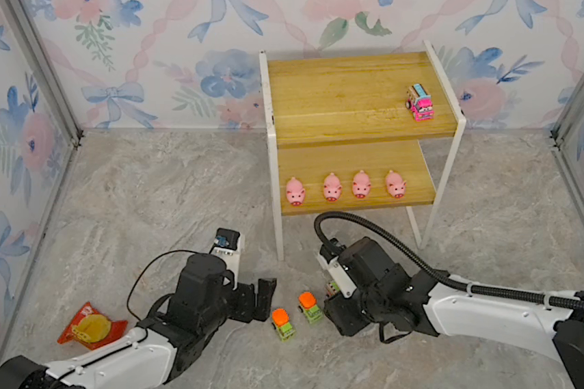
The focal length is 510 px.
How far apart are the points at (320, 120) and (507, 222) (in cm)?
52.2
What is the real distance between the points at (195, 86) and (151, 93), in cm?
10.5
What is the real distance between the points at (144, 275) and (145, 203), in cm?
37.9
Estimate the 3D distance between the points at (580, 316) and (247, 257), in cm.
63.3
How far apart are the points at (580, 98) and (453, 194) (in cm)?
37.2
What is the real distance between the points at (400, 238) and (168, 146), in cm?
56.8
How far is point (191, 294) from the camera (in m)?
0.688
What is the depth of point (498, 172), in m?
1.149
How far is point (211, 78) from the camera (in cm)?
114.6
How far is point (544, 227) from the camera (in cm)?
105.9
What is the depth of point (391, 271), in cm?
71.7
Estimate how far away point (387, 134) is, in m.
0.770
